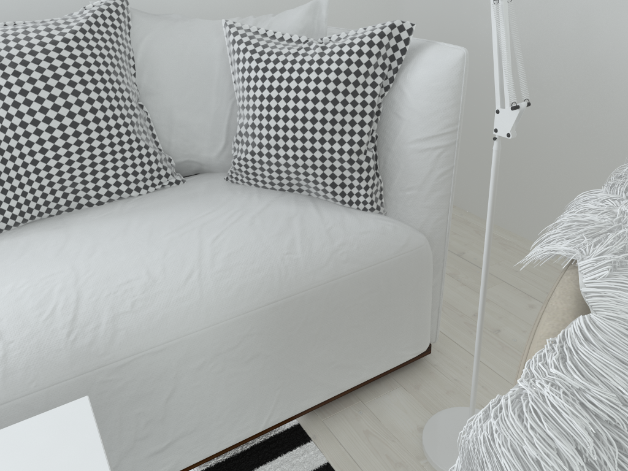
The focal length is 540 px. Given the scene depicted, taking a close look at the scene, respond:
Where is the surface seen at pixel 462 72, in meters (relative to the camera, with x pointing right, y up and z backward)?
(0.30, 0.33, -1.10)

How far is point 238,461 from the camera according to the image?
45.8 inches

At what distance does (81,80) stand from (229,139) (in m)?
0.37

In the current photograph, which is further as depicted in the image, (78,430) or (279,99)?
(279,99)

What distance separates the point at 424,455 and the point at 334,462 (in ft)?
0.62

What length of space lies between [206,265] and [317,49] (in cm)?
53

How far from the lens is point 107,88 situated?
4.08 feet

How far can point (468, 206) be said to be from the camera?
2.16m

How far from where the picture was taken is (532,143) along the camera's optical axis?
5.92 ft

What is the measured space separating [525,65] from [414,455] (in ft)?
4.14

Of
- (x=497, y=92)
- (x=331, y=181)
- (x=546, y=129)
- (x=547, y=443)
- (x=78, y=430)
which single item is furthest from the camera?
(x=546, y=129)

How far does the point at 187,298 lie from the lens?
1.00 m

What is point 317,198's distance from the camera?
1299mm

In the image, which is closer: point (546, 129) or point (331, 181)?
point (331, 181)

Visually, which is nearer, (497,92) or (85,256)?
(497,92)

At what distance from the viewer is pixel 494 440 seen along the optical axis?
1.31ft

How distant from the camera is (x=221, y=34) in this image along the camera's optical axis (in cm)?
139

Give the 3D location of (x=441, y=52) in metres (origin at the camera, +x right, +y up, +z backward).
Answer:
(0.27, 0.38, -1.13)

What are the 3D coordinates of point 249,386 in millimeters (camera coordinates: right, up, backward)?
(-129, -301, -1087)

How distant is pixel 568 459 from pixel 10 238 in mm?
1133

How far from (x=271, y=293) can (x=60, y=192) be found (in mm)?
549

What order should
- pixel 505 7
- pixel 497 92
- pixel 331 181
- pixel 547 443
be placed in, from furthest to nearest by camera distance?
pixel 331 181 > pixel 497 92 > pixel 505 7 > pixel 547 443

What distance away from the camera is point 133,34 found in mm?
1361
